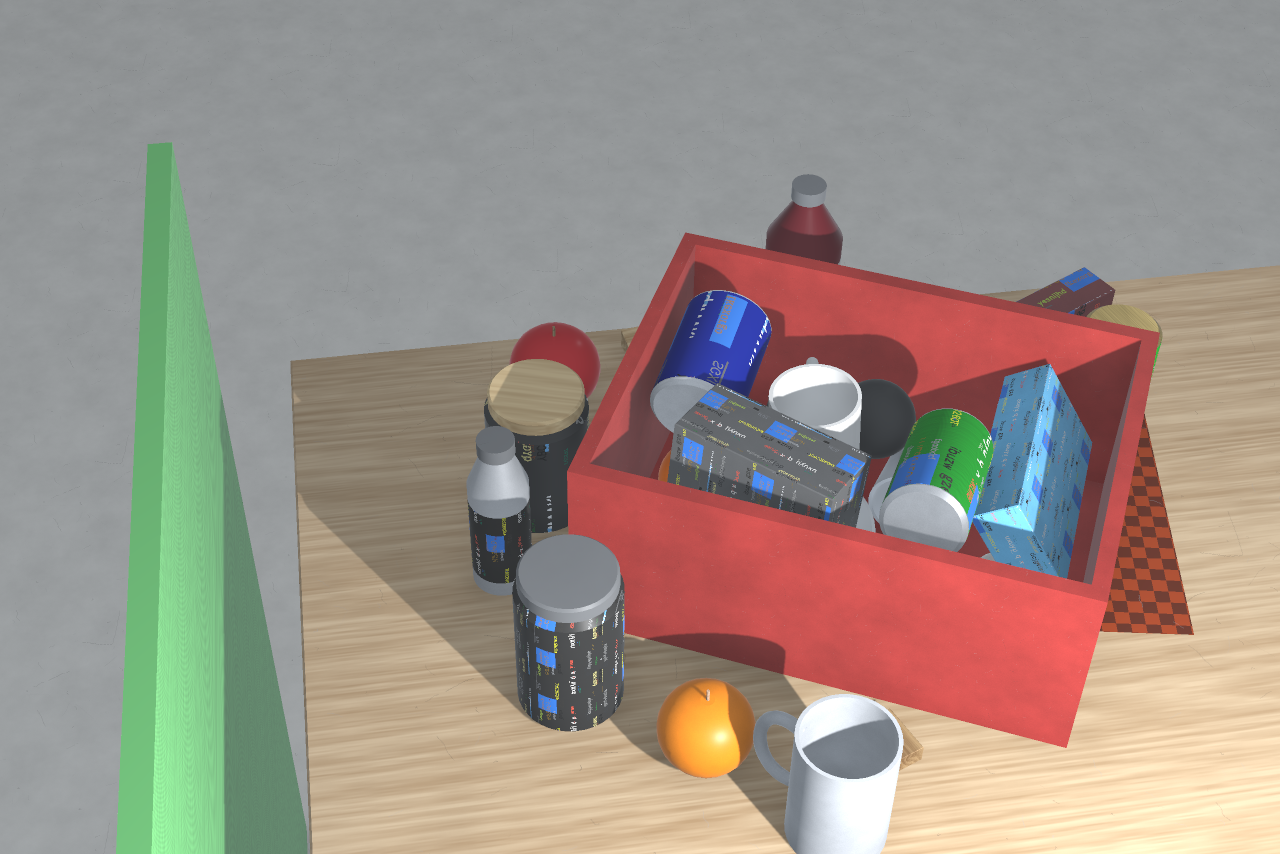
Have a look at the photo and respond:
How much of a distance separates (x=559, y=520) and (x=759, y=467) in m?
0.236

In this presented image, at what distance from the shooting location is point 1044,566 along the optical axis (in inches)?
56.95

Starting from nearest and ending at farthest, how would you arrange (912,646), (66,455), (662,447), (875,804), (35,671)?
(875,804) → (912,646) → (662,447) → (35,671) → (66,455)

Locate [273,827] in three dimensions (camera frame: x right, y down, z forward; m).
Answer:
(-0.357, 0.390, 1.846)

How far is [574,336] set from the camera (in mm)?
1662

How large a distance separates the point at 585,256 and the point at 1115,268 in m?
0.853

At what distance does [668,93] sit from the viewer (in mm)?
3384

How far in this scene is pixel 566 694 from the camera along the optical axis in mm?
1406

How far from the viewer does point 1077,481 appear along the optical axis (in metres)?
1.536

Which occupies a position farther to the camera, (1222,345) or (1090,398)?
(1222,345)

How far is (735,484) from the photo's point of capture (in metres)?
1.431

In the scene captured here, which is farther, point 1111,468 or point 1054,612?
point 1111,468

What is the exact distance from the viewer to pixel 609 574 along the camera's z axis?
53.91 inches

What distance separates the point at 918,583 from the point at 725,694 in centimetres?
16.3

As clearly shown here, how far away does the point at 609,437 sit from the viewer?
1.456 meters

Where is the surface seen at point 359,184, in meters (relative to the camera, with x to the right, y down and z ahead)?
(-0.471, -0.408, 3.182)

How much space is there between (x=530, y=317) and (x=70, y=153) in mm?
904
